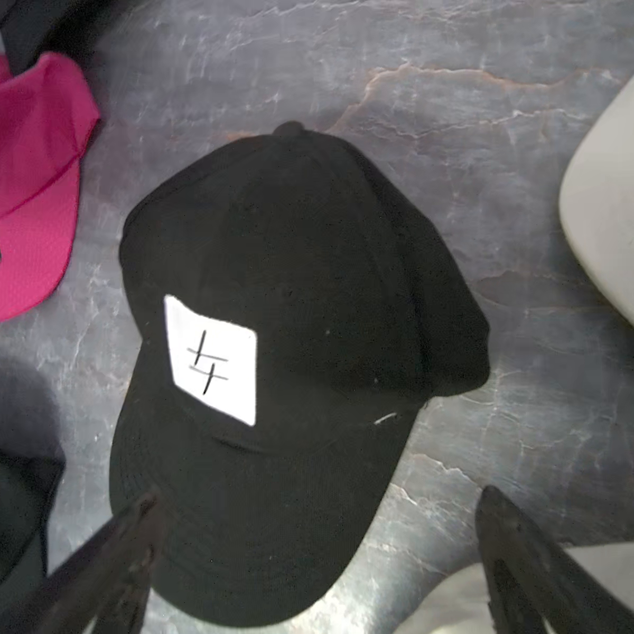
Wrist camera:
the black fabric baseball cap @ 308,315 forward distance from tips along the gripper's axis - 54 mm.
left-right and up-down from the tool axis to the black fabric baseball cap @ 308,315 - Left by 4 mm, up by 27 mm.
